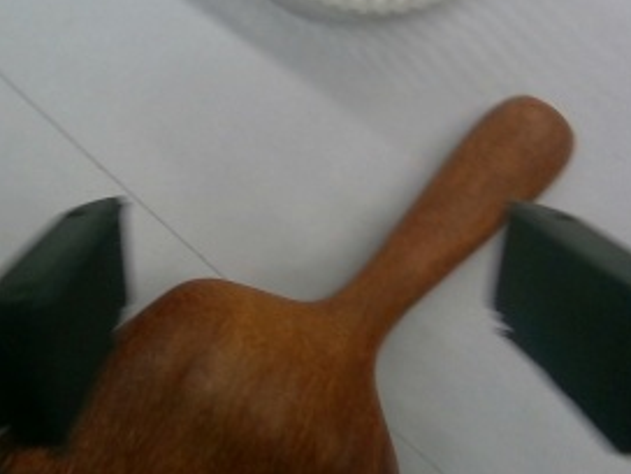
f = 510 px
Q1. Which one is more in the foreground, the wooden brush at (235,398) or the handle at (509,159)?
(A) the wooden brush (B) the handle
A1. A

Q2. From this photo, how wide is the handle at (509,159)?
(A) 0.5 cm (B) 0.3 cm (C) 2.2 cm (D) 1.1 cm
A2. C

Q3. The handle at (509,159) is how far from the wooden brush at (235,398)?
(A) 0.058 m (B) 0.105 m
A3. B

